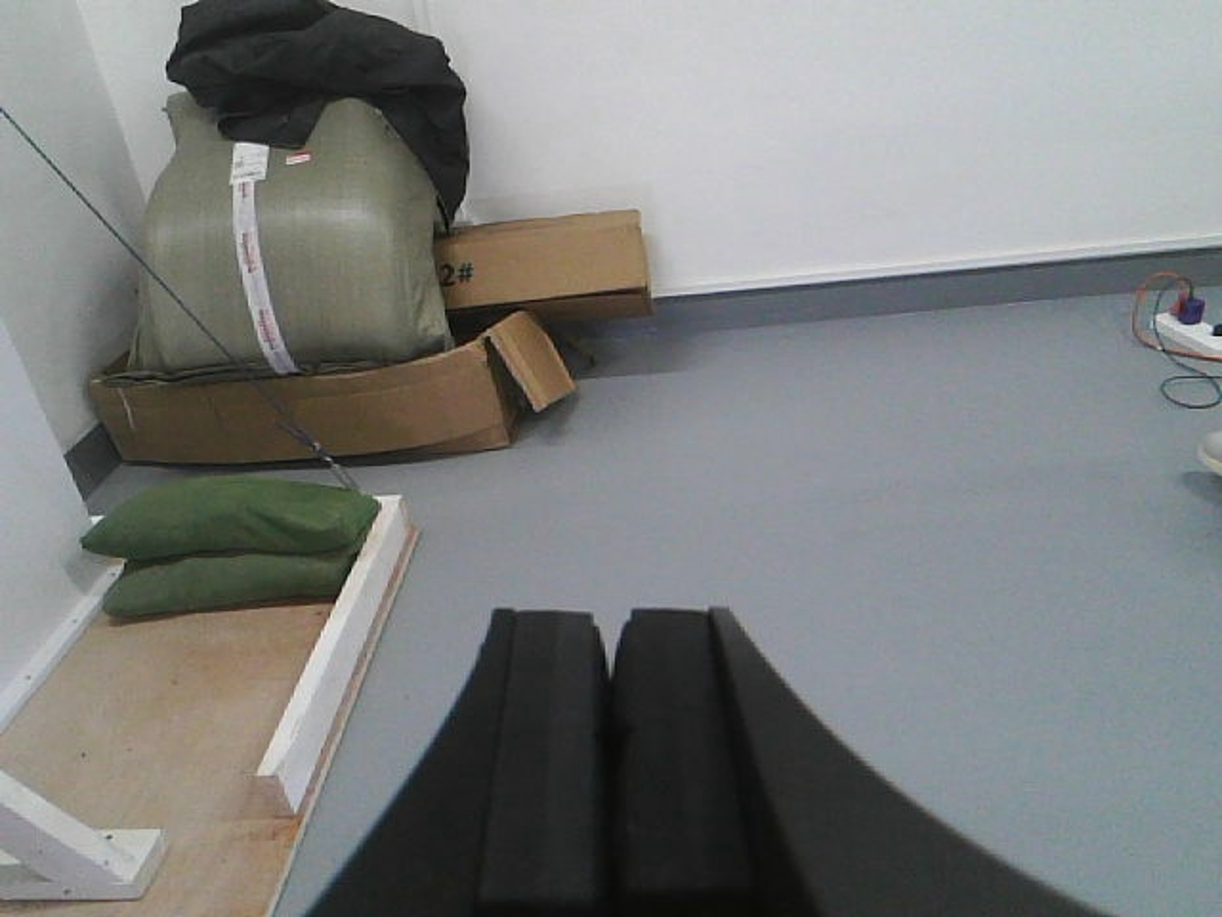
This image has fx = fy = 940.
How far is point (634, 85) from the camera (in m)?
2.214
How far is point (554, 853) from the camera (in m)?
0.088
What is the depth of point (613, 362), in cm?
240.4
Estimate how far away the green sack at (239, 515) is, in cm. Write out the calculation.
Real span ≈ 46.4 cm
Edges: (97, 522), (377, 509)
Span in pixels = √((377 − 97)² + (522 − 509)²) = 280 px
Distance = focal length × real span / span in pixels = 940 × 46.4 / 280 = 155.8 cm
